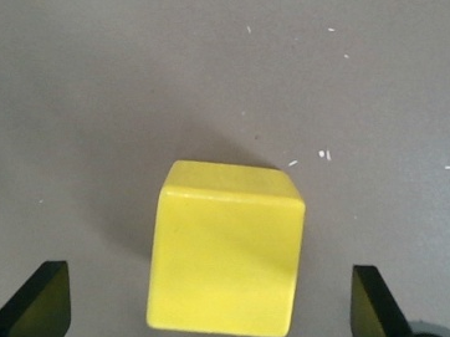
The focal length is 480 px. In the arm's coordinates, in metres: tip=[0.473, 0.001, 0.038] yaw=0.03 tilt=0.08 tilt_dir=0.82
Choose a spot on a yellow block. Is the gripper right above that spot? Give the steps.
Yellow block: pixel (231, 220)
Going straight down, the gripper lands at: (215, 276)
Error right in the picture ~ 0.006 m
Error up in the picture ~ 0.021 m
Picture right, in the arm's axes = (cos(yaw), sin(yaw)) = (cos(0.03), sin(0.03)) = (1.000, 0.030)
Picture up, in the arm's axes = (-sin(yaw), cos(yaw)) = (-0.030, 1.000)
Move = error right * picture right + error up * picture up = 0.006 * (1.000, 0.030) + 0.021 * (-0.030, 1.000) = (0.005, 0.021) m
Goal = tip + move = (0.473, 0.001) + (0.005, 0.021) = (0.478, 0.022) m
Length of the move = sqrt(0.005**2 + 0.021**2) = 0.022 m
Lined up (within 0.02 m)? 0.022 >= 0.02, so no
